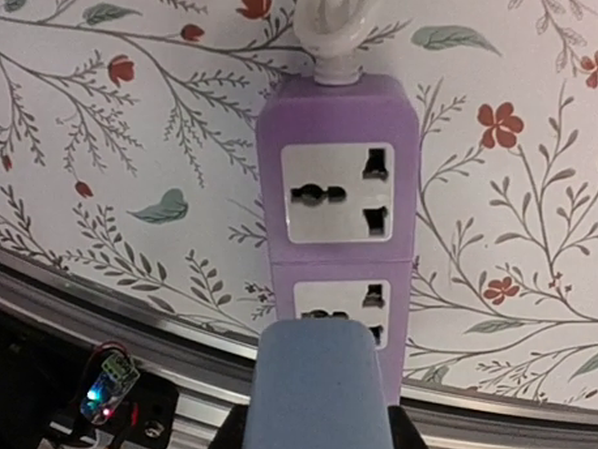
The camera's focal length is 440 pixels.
From the look of it, the surface at (205,149) is 16.5 centimetres from the camera.
From the look of it, the surface at (572,405) is 22.7 centimetres from the camera.
From the look of it, the surface at (597,86) is 13.8 centimetres from the camera.
From the look of it, the surface at (428,272) is 18.4 centimetres from the camera.
From the look of it, the surface at (128,61) is 15.1 centimetres from the camera.
